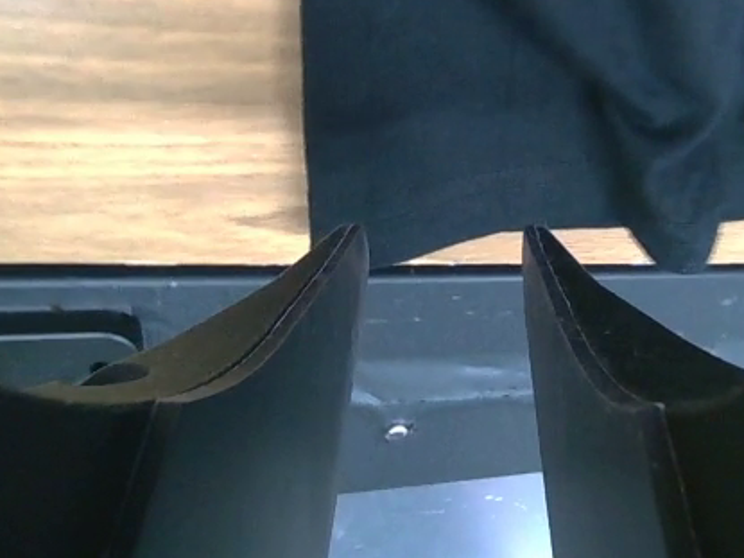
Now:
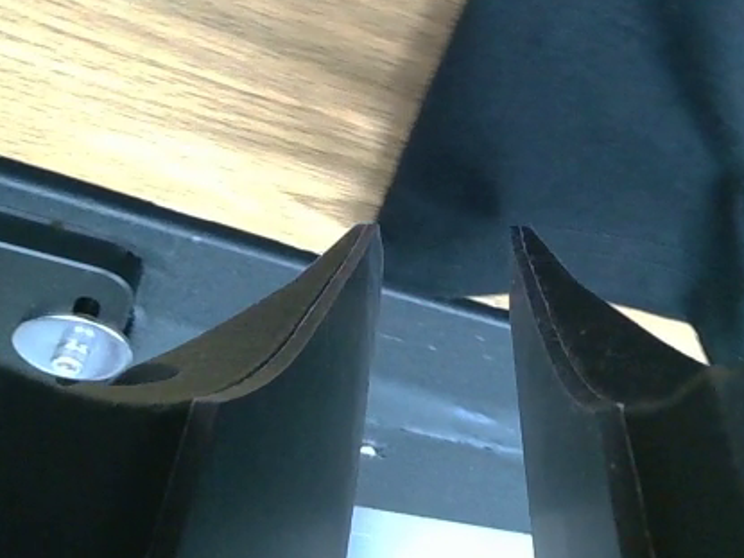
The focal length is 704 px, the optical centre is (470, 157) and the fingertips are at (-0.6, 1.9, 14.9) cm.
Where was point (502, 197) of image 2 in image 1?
[404, 163]
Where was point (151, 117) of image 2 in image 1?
[93, 191]
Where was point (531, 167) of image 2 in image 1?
[419, 130]
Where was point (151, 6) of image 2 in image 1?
[54, 98]
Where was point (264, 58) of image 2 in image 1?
[163, 112]
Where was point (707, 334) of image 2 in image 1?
[637, 231]
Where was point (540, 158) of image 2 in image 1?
[424, 120]
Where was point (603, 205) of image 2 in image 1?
[497, 144]
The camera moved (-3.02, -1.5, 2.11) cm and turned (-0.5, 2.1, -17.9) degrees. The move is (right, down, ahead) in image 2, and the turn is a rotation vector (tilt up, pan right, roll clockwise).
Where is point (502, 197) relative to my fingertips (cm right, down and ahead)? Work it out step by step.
Match in image 1: (404, 163)
Lens distortion: small
With the camera's turn undone = (404, 163) rotated by (0.5, -2.1, 17.9) degrees = (381, 132)
Parallax in x = 381 − 502 = -121 px
Pixels from centre = 381 − 470 = -89 px
Depth = (focal length × move right − pixels from centre × move ahead) ÷ parallax = (704 × (-3.02) − (-89) × 2.11) ÷ (-121) = (-2126.08 − (-187.79)) ÷ (-121) = -1938.29 ÷ (-121) = 16.0 cm
Right of the camera = (x − centre x) × depth ÷ focal length = (502 − 470) × 16.0 ÷ 704 = 0.7 cm
Down from the camera = (y − centre y) × depth ÷ focal length = (197 − 157) × 16.0 ÷ 704 = 0.9 cm
From the fingertips = (right, down, depth) − fingertips = (0.7, 0.9, 16.0) − (-0.6, 1.9, 14.9) = (1.3, -1.0, 1.1) cm
Between the fingers? maybe
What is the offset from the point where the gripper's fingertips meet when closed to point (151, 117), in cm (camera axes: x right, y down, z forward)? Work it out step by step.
Match in image 1: (93, 191)
Lens distortion: small
With the camera's turn undone = (93, 191) rotated by (0.5, -2.1, 17.9) degrees = (68, 62)
Parallax in x = 68 − 151 = -83 px
Pixels from centre = 68 − 470 = -402 px
Depth = (focal length × move right − pixels from centre × move ahead) ÷ parallax = (704 × (-3.02) − (-402) × 2.11) ÷ (-83) = (-2126.08 − (-848.22)) ÷ (-83) = -1277.86 ÷ (-83) = 15.4 cm
Right of the camera = (x − centre x) × depth ÷ focal length = (151 − 470) × 15.4 ÷ 704 = -7.0 cm
Down from the camera = (y − centre y) × depth ÷ focal length = (117 − 157) × 15.4 ÷ 704 = -0.9 cm
From the fingertips = (right, down, depth) − fingertips = (-7.0, -0.9, 15.4) − (-0.6, 1.9, 14.9) = (-6.4, -2.8, 0.5) cm
Between the fingers? no
